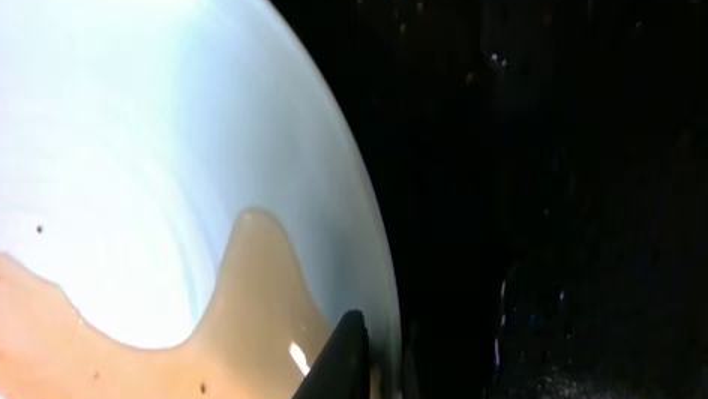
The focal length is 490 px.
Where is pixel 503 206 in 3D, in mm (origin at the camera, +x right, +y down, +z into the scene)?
(30, 1, 96)

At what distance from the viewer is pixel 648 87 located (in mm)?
87

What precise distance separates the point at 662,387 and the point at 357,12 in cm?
9.5

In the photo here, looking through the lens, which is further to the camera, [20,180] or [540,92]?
[20,180]

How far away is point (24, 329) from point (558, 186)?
129mm

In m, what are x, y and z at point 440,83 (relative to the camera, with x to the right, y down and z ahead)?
(0.017, -0.023, 0.096)

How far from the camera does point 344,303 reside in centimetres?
10.3

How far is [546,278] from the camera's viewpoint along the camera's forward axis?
0.095 m

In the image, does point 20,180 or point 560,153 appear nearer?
point 560,153

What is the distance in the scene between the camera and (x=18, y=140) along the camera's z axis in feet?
0.390

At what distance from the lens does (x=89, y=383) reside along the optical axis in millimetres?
121

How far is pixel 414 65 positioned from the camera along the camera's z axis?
0.097 meters

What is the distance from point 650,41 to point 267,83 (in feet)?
0.249

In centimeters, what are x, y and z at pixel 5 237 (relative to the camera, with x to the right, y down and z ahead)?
(-8.5, 0.9, 12.2)

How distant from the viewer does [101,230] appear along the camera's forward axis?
11.6cm

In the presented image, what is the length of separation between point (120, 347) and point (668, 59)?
132mm

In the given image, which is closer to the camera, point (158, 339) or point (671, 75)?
point (671, 75)

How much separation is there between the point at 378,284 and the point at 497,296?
0.95 inches

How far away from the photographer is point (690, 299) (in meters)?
0.090

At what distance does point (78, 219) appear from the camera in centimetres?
11.7
